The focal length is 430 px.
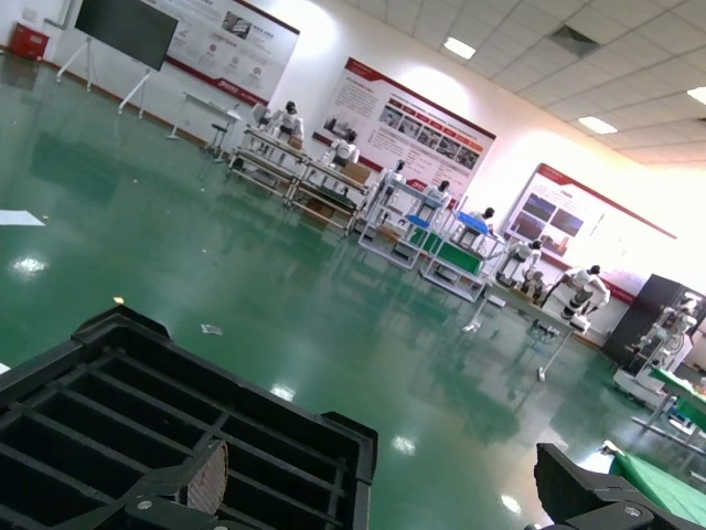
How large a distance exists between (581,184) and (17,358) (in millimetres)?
7308

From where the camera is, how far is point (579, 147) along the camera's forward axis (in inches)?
267.37

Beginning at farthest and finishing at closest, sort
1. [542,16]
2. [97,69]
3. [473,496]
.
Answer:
1. [97,69]
2. [542,16]
3. [473,496]

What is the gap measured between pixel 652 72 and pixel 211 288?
493.6cm

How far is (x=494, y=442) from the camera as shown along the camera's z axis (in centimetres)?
278.3

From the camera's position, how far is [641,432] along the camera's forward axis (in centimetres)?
474.3

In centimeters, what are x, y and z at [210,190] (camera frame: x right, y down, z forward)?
(-174.7, -93.1, 519.2)

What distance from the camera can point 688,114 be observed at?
4932mm

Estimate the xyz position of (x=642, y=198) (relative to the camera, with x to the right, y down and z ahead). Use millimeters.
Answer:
(4621, -1121, 6886)

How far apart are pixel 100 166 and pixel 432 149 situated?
466.7cm

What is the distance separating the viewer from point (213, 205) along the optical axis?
15.460 ft

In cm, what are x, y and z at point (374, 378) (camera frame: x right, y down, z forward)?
(12.4, 71.4, 280.2)

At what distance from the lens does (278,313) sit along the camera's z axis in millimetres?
3003

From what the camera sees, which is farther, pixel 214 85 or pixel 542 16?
pixel 214 85

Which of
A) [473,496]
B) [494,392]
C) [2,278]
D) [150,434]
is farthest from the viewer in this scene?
[494,392]

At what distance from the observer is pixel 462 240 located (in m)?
6.54

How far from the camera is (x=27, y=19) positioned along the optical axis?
19.824ft

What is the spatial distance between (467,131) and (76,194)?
551.1 cm

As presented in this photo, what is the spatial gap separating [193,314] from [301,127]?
15.326 ft

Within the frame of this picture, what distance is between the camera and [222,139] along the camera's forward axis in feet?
21.79

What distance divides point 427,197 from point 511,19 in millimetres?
2463

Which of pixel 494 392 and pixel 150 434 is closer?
pixel 150 434

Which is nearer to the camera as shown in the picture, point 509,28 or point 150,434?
point 150,434
